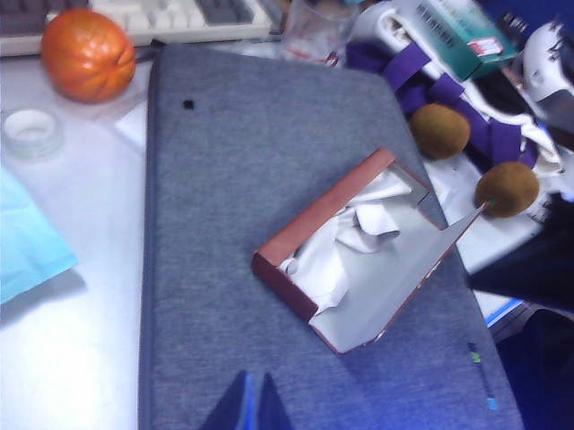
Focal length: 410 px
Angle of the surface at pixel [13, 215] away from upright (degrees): 73
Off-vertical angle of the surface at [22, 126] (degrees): 76
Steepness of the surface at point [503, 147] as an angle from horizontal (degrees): 57
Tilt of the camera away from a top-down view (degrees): 39
